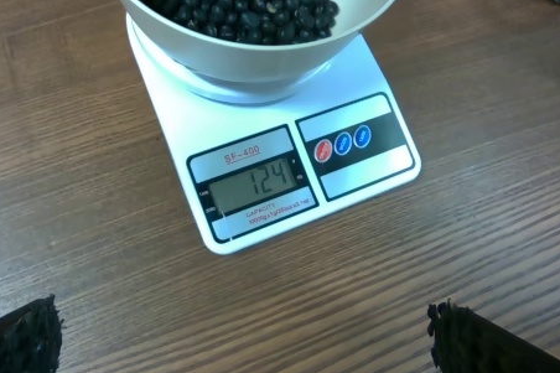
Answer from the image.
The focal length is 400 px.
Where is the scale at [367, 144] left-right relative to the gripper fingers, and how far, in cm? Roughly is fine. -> Right 7cm
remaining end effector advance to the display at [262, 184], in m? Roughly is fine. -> 0.15m
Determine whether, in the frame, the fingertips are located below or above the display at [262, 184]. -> Below
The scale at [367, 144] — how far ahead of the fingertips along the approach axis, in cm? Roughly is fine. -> 18cm
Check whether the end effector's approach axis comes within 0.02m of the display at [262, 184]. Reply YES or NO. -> NO
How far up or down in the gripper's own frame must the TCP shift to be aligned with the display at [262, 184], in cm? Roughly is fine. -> Down 4cm
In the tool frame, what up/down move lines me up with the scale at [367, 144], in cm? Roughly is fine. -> Down 2cm
